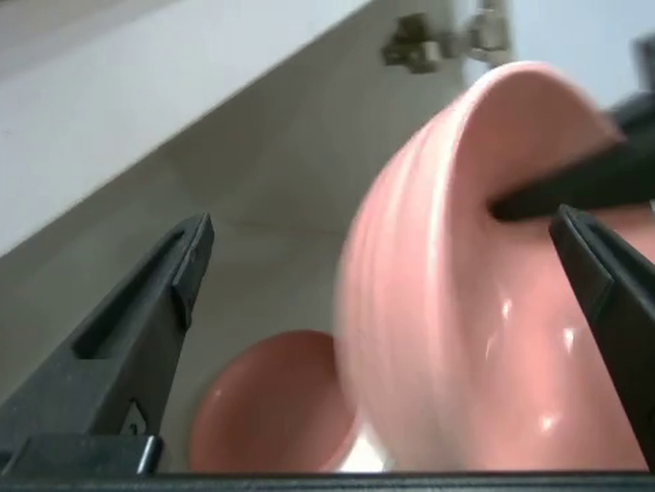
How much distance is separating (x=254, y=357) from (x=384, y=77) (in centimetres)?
27.6

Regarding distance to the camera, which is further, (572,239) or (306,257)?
(306,257)

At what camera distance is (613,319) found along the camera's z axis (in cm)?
9.9

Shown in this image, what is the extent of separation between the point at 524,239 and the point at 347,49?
0.877ft

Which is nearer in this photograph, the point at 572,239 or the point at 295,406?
the point at 572,239

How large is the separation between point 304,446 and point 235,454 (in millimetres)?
57

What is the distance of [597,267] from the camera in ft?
0.34

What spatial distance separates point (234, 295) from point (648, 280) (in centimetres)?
49.5

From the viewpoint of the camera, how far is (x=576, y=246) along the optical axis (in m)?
0.11

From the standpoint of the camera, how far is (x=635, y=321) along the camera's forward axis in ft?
0.30

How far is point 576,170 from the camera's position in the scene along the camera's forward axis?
6.42 inches

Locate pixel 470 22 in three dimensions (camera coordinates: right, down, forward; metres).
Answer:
(0.105, -0.163, 0.324)

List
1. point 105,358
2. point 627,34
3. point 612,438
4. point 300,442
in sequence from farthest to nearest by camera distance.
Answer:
point 300,442 → point 627,34 → point 612,438 → point 105,358

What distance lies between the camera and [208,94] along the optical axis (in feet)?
0.59

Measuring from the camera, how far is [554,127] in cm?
15.6

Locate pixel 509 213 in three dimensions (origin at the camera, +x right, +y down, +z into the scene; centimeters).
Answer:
(7.2, -1.2, 17.2)

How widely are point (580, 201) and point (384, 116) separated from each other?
0.27 meters

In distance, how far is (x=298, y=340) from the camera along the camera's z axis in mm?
427

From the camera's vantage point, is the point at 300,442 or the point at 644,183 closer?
the point at 644,183

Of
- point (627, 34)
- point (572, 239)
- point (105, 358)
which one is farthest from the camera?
point (627, 34)

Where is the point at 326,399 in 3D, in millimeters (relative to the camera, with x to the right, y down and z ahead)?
(1, 130, 379)

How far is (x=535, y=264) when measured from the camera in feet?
0.58

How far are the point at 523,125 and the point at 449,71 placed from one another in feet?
0.71
